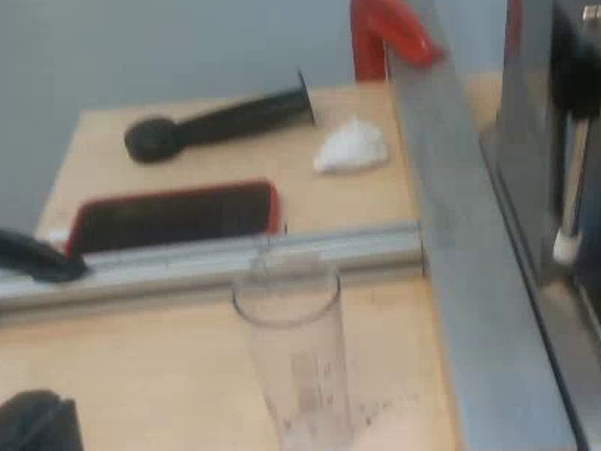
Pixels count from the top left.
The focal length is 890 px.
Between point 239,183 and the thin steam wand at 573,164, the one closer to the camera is the thin steam wand at 573,164.
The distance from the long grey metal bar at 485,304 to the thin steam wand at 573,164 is 94 millimeters.
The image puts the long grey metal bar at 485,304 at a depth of 479 millimeters.
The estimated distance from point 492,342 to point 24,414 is 376 millimeters.
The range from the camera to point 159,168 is 720 millimeters.
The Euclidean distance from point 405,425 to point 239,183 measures 248 millimeters.
